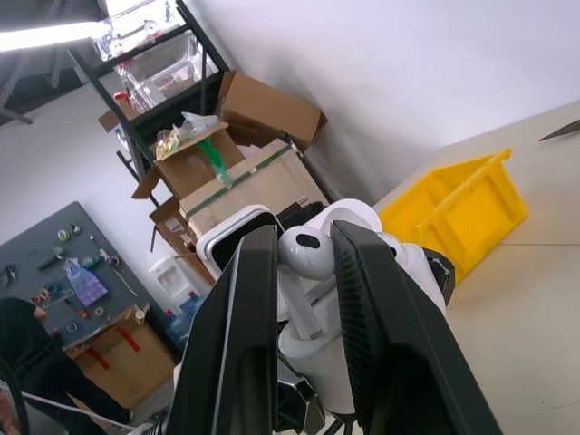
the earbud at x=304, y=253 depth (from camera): 0.095m
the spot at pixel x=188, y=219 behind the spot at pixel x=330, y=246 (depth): 0.951m
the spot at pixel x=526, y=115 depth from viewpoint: 0.719m
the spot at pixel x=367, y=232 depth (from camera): 0.089m
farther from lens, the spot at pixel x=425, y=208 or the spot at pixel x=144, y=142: The spot at pixel x=144, y=142
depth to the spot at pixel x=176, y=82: 1.548m
